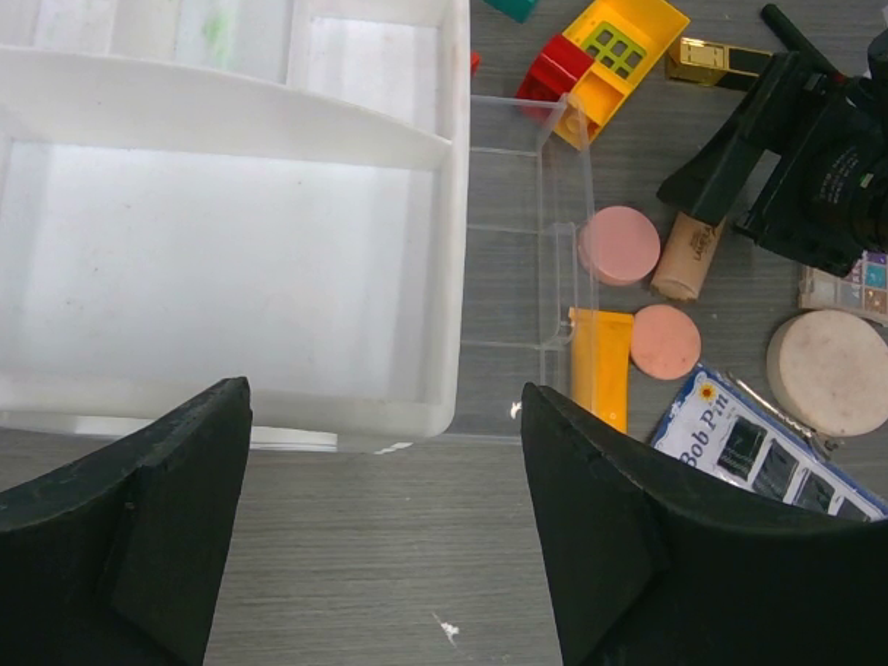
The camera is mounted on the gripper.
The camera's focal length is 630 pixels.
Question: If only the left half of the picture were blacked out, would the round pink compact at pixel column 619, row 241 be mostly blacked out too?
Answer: No.

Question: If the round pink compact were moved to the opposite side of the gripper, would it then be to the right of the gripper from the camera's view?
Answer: No.

